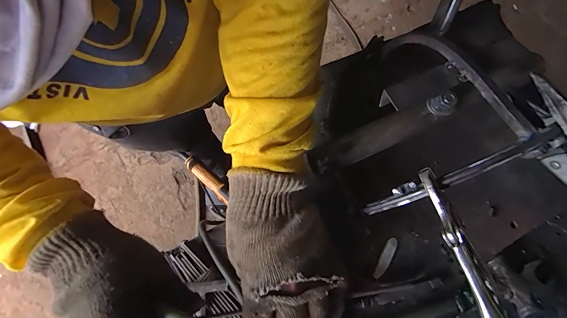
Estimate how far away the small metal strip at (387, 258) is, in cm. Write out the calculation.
Opposite edges: (394, 237), (376, 279)
True size ≈ 4.8 cm
Size in the image = √((394 - 376)² + (279 - 237)²) = 46 px
Focal length ≈ 320 px
Depth = focal length × true size / size in the image = 320 × 4.8 / 46 = 33.4 cm
